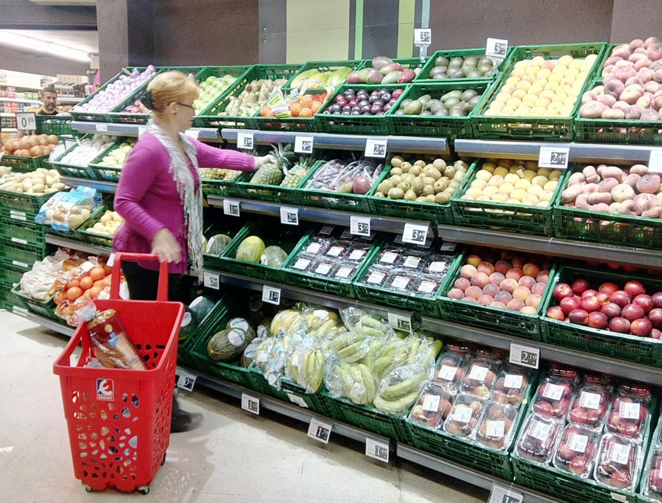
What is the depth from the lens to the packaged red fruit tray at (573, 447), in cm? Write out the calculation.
Opposite edges: (585, 427), (568, 473)
Physical size across the view ~ 19.3 cm
Apparent size = sqrt((585 - 568)**2 + (473 - 427)**2) = 49 px
Focal length ~ 530 px
Depth = focal length * physical size / apparent size = 530 * 19.3 / 49 = 208.8 cm
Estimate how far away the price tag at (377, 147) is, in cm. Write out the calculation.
Opposite edges: (364, 149), (386, 149)
Physical size across the view ~ 11.9 cm
Apparent size = 386 - 364 = 22 px
Depth = focal length * physical size / apparent size = 530 * 11.9 / 22 = 286.7 cm
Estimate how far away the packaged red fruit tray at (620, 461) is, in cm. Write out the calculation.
Opposite edges: (624, 436), (612, 487)
Physical size across the view ~ 19.7 cm
Apparent size = sqrt((624 - 612)**2 + (487 - 436)**2) = 52 px
Depth = focal length * physical size / apparent size = 530 * 19.7 / 52 = 200.8 cm
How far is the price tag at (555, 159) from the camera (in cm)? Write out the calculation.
Opposite edges: (538, 157), (568, 157)
Physical size across the view ~ 13.5 cm
Apparent size = 568 - 538 = 30 px
Depth = focal length * physical size / apparent size = 530 * 13.5 / 30 = 238.5 cm
